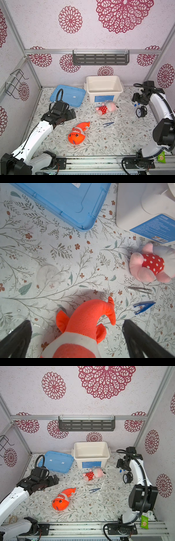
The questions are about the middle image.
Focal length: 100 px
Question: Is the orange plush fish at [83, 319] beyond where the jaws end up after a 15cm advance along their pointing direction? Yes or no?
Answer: No.

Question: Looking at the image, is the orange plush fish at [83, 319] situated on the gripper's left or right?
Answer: Right.

